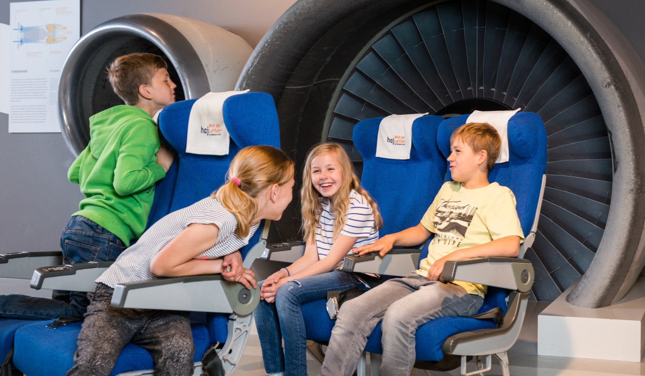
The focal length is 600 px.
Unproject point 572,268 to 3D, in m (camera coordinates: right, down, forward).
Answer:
(1.25, 0.40, 2.98)

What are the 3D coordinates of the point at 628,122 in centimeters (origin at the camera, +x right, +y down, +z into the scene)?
(119, -26, 233)

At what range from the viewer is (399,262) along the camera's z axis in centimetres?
215

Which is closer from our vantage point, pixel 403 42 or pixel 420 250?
pixel 420 250

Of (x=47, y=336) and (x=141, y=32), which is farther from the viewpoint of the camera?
(x=141, y=32)

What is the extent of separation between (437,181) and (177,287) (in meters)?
1.26

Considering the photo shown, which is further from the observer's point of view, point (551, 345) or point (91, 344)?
point (551, 345)

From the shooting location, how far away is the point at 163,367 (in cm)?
147

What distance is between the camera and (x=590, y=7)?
2.41 meters

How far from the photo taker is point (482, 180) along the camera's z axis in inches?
82.7

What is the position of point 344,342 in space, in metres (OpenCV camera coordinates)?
(0.07, 0.46, 1.79)

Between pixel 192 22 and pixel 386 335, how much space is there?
2428 millimetres

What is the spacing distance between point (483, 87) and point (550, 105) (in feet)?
1.16

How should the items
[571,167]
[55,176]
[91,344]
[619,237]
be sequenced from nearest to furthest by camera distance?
[91,344], [619,237], [571,167], [55,176]

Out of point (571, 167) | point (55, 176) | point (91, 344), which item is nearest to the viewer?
point (91, 344)

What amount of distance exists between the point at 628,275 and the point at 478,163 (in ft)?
3.19

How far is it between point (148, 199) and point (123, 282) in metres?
0.67

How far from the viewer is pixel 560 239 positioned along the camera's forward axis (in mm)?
2998

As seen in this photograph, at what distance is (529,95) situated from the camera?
300 centimetres

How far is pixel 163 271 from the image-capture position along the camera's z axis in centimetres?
154

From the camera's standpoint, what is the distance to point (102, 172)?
6.77ft

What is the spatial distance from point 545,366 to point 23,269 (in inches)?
77.1

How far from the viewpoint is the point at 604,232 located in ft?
8.12
